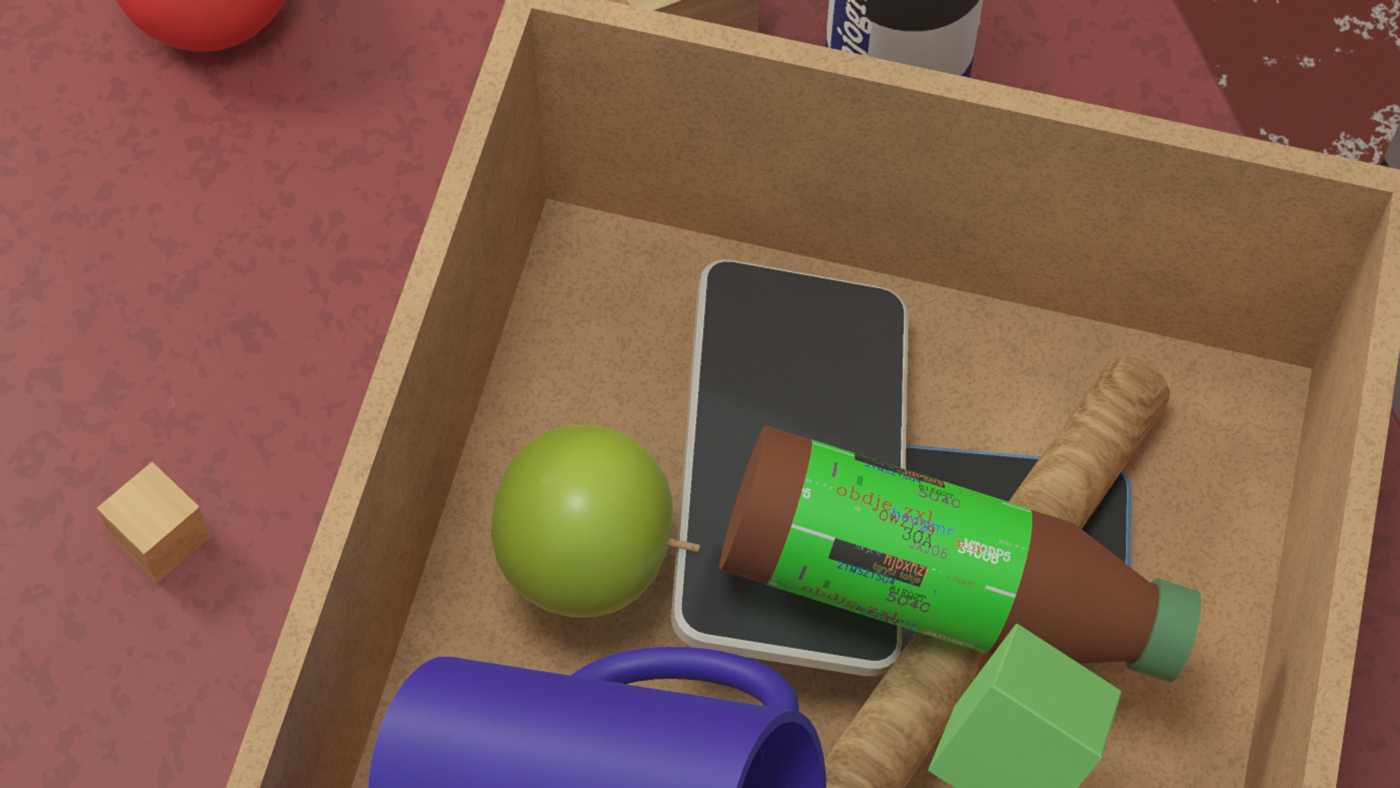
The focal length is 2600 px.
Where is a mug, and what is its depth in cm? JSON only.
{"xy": [596, 726], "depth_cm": 70.8}
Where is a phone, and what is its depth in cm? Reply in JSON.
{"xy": [802, 386], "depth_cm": 88.0}
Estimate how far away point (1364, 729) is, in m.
0.863
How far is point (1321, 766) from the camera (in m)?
0.730
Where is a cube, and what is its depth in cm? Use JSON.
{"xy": [1027, 721], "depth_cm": 72.3}
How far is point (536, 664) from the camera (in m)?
0.868
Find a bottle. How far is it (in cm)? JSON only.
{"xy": [946, 560], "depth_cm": 78.5}
